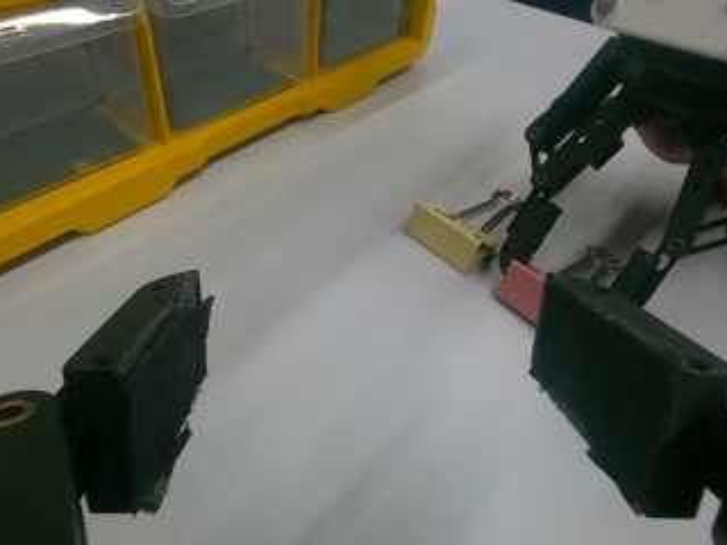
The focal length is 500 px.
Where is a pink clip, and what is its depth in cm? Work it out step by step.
Position in the image: (521, 280)
Edges: (514, 309), (538, 268)
Size in pixels = sqrt((538 - 514)^2 + (309 - 268)^2) = 48 px
True size: about 2.3 cm
Distance = focal length * true size / size in pixels = 500 * 2.3 / 48 = 24.0 cm
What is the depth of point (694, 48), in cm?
17.0
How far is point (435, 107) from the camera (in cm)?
38.0
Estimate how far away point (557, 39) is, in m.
0.495
